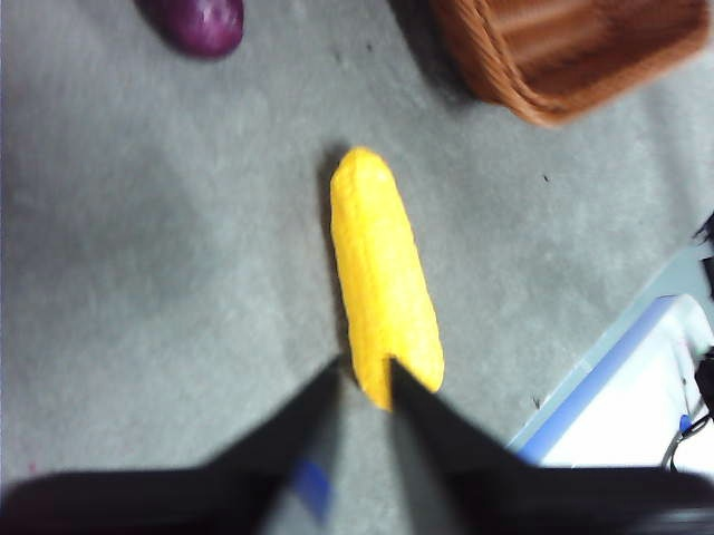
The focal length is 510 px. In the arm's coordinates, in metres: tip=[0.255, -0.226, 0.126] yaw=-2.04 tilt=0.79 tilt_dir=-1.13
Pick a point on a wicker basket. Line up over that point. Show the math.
Wicker basket: pixel (547, 58)
Spot straight below the gripper: (233, 380)
Offset right in the image ≈ 0.204 m
Offset up in the image ≈ 0.223 m
Image right, in the arm's axes = (cos(yaw), sin(yaw)) = (cos(-2.04), sin(-2.04)) = (-0.452, -0.892)
Image up, in the arm's axes = (-sin(yaw), cos(yaw)) = (0.892, -0.452)
Move = offset right · image right + offset up · image up = 0.204 · (-0.452, -0.892) + 0.223 · (0.892, -0.452) = (0.107, -0.283) m
New position = tip + move = (0.255, -0.226) + (0.107, -0.283) = (0.362, -0.509) m
Distance to move = √(0.107² + (-0.283)²) = 0.303 m
Lined up to begin with (within 0.02 m)? 0.303 ≥ 0.02, so no
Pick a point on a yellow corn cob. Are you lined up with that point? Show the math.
Yellow corn cob: pixel (385, 295)
Spot straight below the gripper: (233, 380)
Offset right in the image ≈ 0.059 m
Offset up in the image ≈ 0.038 m
Image right, in the arm's axes = (cos(yaw), sin(yaw)) = (cos(-2.04), sin(-2.04)) = (-0.452, -0.892)
Image up, in the arm's axes = (-sin(yaw), cos(yaw)) = (0.892, -0.452)
Move = offset right · image right + offset up · image up = 0.059 · (-0.452, -0.892) + 0.038 · (0.892, -0.452) = (0.007, -0.070) m
New position = tip + move = (0.255, -0.226) + (0.007, -0.070) = (0.262, -0.296) m
Distance to move = √(0.007² + (-0.070)²) = 0.070 m
Lined up (within 0.02 m)? 0.070 ≥ 0.02, so no
